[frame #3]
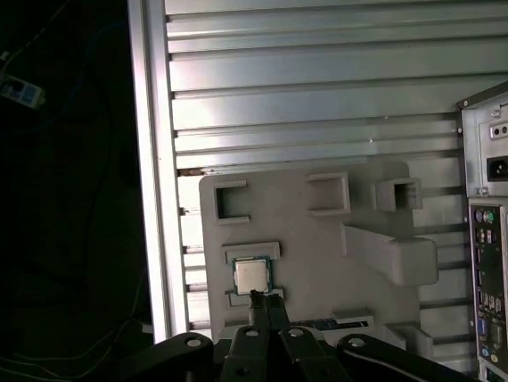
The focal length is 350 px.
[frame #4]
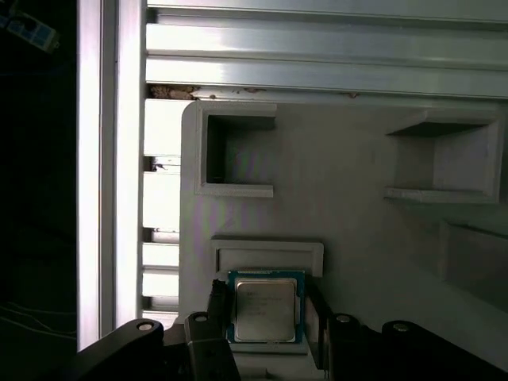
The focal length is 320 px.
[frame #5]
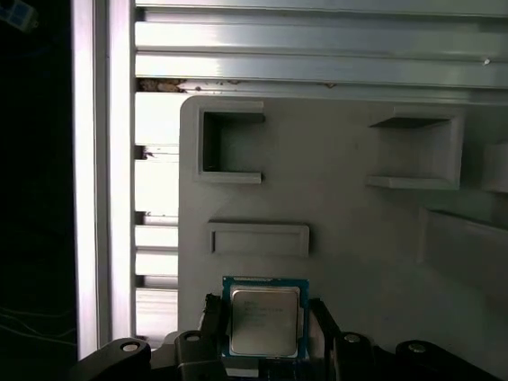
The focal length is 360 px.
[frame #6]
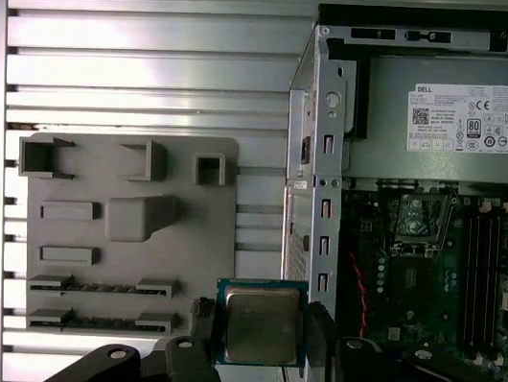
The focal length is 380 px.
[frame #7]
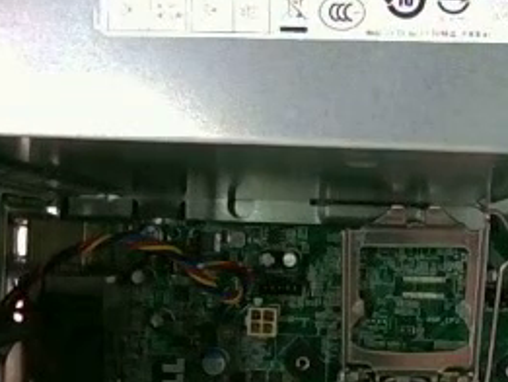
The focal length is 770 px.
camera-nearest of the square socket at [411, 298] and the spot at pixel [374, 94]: The spot at pixel [374, 94].
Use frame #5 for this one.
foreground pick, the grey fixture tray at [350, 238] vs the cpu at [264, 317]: The cpu.
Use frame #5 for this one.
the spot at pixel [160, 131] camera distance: 0.214 meters.
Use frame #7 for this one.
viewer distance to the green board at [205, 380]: 0.274 meters.
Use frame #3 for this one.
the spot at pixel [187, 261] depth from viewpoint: 0.364 meters.
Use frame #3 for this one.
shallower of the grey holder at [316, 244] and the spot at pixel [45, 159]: The grey holder at [316, 244].
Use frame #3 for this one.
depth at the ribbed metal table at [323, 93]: 0.371 meters.
